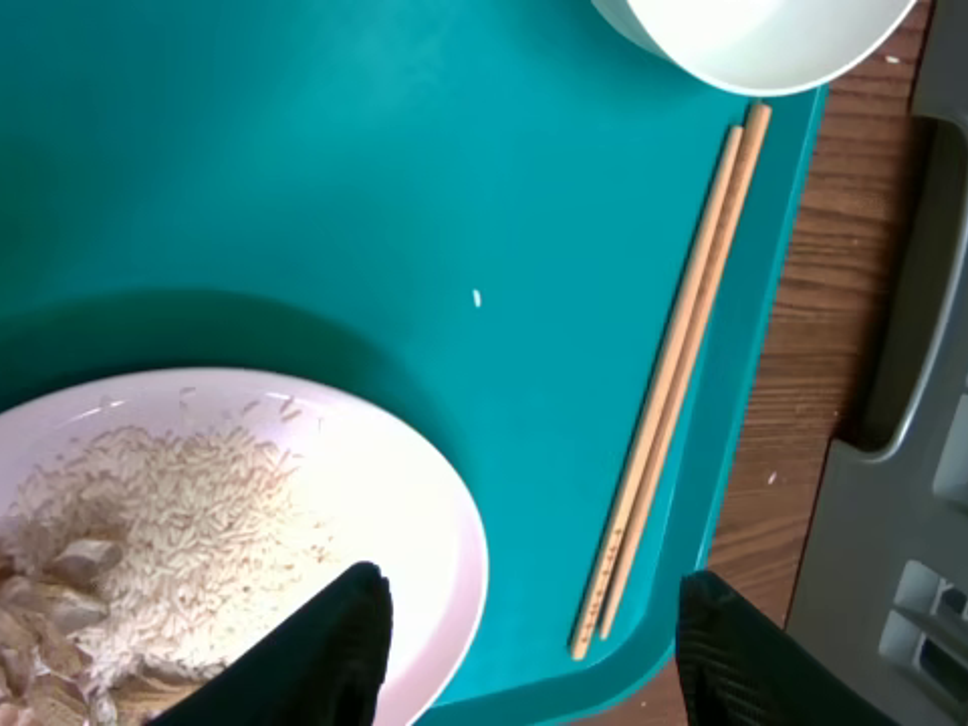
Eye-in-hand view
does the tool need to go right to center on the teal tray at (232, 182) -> Nope
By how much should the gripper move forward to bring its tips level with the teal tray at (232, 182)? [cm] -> 11.4 cm.
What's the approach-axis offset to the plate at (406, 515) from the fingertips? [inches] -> Close to 4.6 in.
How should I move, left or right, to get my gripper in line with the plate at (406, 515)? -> That's left.
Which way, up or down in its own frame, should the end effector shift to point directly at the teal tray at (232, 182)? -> The gripper should go up.
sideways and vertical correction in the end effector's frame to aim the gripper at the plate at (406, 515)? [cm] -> It's 4.6 cm left and 8.1 cm down.
